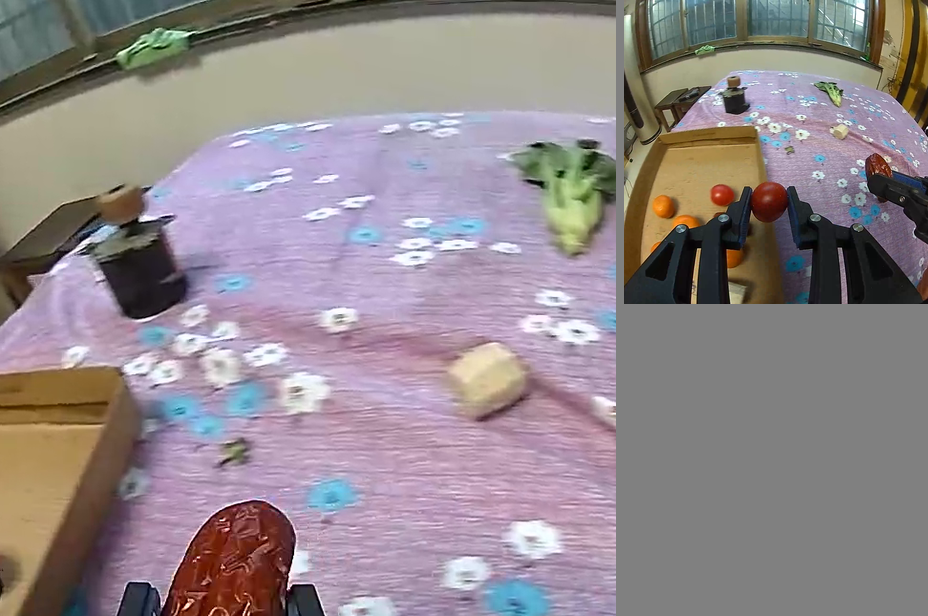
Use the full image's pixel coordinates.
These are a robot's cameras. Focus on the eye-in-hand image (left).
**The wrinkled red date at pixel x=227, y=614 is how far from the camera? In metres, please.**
0.097 metres from the camera.

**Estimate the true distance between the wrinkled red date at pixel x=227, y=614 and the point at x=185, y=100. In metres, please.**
Approximately 1.517 metres.

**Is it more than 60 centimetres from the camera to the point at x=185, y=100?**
Yes

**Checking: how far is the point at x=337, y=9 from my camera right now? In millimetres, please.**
It's about 1204 millimetres away.

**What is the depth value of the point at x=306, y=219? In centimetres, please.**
Its depth is about 49.2 centimetres.

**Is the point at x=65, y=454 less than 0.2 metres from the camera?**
No

